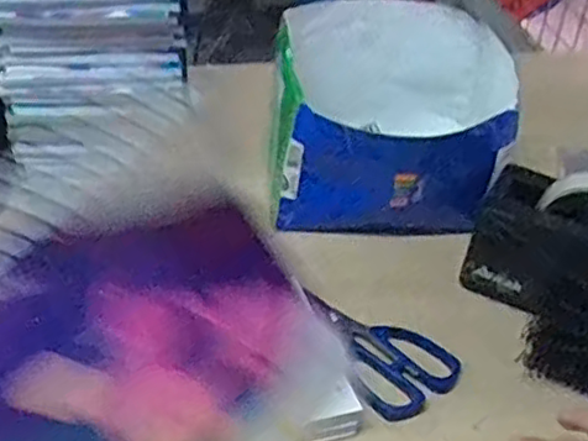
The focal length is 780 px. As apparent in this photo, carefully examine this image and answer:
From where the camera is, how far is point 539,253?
669 millimetres

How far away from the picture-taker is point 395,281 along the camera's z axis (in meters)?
0.694

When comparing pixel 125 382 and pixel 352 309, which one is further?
pixel 352 309

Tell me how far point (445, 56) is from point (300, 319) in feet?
2.109

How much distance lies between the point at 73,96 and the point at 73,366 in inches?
20.59

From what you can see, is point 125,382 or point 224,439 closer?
point 125,382

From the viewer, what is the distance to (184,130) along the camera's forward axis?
2.396 feet

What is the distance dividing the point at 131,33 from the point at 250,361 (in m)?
0.472

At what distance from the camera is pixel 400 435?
572 mm

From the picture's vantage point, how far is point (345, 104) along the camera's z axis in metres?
0.895

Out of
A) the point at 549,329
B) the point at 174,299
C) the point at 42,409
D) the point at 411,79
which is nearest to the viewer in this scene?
the point at 42,409

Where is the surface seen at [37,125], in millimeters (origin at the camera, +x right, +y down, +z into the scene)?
(-232, -85, 705)

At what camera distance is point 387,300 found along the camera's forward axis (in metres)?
0.683

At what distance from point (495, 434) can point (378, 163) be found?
24.9cm

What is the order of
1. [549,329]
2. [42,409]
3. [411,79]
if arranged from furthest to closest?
[411,79] → [549,329] → [42,409]

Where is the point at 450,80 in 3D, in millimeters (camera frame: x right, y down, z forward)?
(169, -150, 874)

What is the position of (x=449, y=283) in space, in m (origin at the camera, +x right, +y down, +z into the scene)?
(0.140, 0.058, 0.708)

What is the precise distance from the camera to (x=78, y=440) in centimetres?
21.7

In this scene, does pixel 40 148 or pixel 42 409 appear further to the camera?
pixel 40 148

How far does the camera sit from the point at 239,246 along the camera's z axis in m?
0.252

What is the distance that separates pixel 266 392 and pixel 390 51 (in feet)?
2.164

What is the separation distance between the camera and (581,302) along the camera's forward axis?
653mm

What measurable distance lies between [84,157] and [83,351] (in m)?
0.536
